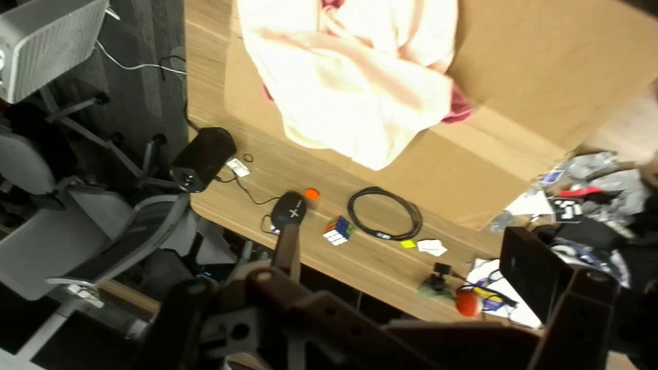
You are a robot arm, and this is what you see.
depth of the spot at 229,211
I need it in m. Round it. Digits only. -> 1.34
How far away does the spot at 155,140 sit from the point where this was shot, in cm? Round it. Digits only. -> 239
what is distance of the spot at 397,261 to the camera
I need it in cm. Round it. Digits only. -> 121
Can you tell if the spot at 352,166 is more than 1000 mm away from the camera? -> no
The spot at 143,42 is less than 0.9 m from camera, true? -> no
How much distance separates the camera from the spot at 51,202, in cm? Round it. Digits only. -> 205
